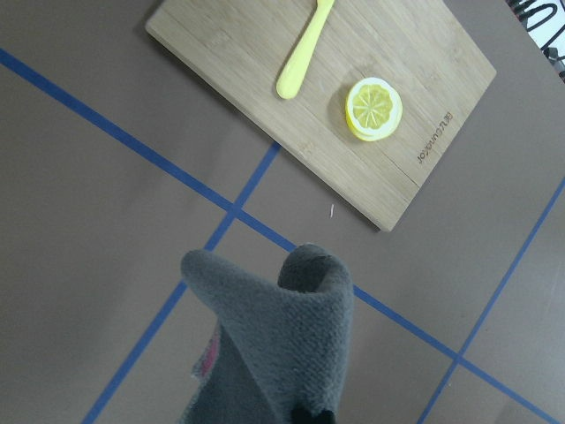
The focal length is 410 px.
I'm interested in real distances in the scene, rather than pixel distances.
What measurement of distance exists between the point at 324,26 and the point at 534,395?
2.116ft

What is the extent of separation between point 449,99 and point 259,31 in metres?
0.238

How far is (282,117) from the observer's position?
0.397 m

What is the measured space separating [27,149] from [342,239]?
0.317 m

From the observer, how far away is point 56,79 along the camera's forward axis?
335 mm

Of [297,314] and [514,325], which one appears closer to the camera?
[297,314]

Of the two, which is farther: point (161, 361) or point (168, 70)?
point (161, 361)

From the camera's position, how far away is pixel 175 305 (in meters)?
0.403

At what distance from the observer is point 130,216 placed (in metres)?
0.375

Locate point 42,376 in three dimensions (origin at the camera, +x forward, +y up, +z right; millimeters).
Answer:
(367, -146, -216)

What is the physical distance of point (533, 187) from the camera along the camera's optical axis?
57.4cm

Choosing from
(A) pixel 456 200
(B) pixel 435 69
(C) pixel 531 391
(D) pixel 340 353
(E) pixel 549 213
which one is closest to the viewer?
(D) pixel 340 353

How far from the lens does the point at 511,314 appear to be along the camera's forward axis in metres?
0.599

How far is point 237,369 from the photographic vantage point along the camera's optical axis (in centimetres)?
17.1

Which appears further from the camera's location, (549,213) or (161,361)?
(549,213)

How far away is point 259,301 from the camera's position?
15.0 centimetres

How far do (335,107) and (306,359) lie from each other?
32.5 cm

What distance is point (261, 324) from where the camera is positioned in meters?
0.146

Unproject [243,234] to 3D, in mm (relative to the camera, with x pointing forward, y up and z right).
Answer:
(419, -21, -41)

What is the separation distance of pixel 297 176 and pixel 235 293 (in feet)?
0.927

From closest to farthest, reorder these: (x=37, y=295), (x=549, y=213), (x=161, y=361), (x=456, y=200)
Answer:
(x=37, y=295) < (x=161, y=361) < (x=456, y=200) < (x=549, y=213)

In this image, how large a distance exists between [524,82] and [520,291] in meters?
0.292

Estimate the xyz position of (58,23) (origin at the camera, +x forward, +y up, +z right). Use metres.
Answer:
(0.330, 0.154, -0.181)
